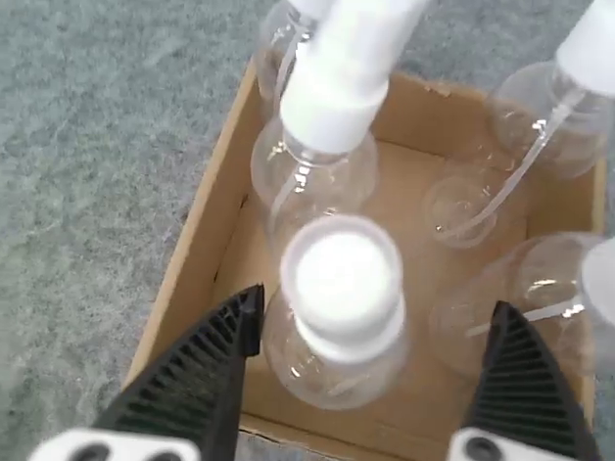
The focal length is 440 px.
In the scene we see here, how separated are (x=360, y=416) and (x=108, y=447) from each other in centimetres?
18.0

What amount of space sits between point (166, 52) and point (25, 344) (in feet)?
0.64

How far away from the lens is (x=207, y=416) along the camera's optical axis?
8.6 centimetres

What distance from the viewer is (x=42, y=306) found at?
0.23 metres

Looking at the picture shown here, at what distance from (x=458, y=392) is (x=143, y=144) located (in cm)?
23.0

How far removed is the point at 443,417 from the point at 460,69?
0.27 meters

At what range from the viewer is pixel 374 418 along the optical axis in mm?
232

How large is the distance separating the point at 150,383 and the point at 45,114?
0.812ft

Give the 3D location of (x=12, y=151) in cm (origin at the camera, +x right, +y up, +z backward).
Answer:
(-17.5, 4.7, -26.7)

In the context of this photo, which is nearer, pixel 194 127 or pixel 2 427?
pixel 2 427

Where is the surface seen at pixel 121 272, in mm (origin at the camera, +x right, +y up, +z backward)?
(-98, -22, -236)

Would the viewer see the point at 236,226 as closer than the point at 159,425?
No

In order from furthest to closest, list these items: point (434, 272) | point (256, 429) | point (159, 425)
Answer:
point (434, 272), point (256, 429), point (159, 425)

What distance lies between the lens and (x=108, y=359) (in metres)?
0.21

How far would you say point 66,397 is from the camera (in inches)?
7.99

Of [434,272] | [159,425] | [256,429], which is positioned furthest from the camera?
[434,272]

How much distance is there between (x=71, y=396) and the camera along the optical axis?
0.20 metres

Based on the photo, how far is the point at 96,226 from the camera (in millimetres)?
247

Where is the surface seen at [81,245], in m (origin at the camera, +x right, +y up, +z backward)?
(-0.122, -0.008, -0.242)

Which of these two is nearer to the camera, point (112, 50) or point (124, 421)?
point (124, 421)

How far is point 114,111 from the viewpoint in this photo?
10.93 inches

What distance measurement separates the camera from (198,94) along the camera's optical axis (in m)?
0.28

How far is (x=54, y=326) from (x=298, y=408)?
0.423ft
